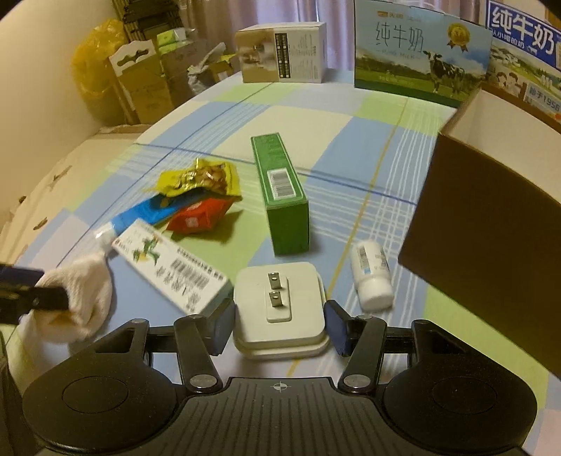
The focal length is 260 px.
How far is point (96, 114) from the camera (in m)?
1.171
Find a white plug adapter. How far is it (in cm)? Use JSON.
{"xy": [281, 302], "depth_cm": 13.6}
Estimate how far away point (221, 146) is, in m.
0.346
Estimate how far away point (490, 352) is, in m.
0.139
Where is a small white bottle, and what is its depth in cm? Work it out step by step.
Pixel: (372, 277)
Endpoints: (353, 280), (390, 272)
Span in the image = √((390 - 353)² + (280 - 272)²) = 38 px
True span ≈ 2.6 cm
Depth = focal length · true span / span in the image = 260 · 2.6 / 38 = 17.8 cm
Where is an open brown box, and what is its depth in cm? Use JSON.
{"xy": [491, 228], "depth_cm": 11.6}
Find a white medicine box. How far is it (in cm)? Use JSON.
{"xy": [168, 270], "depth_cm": 18.4}
